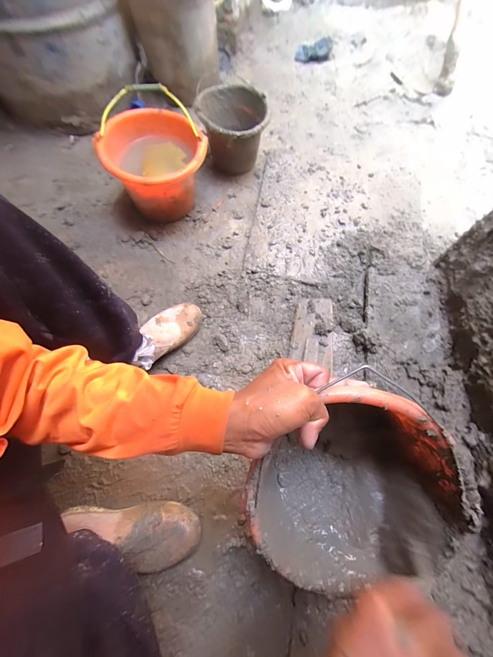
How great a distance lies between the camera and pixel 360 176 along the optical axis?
2.899 ft

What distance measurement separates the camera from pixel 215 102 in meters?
0.83

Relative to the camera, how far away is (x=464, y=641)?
14.74 inches

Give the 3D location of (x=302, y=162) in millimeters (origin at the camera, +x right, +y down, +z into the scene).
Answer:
(196, -586, 916)

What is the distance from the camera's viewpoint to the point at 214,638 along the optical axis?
17.38 inches

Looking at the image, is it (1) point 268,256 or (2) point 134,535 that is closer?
(2) point 134,535

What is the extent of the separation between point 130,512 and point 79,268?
44.1cm

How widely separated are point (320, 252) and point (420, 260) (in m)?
0.26

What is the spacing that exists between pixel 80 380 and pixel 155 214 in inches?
27.90

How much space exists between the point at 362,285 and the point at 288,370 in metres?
0.53

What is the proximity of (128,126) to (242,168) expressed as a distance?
1.288 feet

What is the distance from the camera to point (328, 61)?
3.738ft

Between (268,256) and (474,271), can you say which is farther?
(268,256)

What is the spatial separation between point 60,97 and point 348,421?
1.27 metres

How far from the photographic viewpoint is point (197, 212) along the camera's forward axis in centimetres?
84.6

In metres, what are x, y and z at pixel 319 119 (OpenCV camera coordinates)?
(0.288, -0.828, 1.027)

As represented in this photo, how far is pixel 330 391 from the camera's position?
0.25 m

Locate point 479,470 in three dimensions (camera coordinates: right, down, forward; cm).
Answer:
(40.2, 24.6, 44.8)

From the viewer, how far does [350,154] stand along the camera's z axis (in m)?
0.95

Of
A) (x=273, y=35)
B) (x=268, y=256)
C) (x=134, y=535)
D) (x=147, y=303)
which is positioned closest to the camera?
(x=134, y=535)

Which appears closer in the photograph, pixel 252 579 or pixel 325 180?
pixel 252 579

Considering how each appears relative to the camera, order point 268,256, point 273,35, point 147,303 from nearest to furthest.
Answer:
point 147,303 → point 268,256 → point 273,35

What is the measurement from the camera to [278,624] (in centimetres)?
44.3
